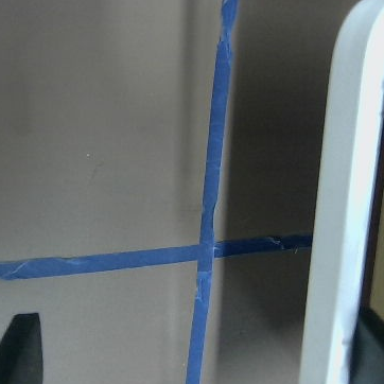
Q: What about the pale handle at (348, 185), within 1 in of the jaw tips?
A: no
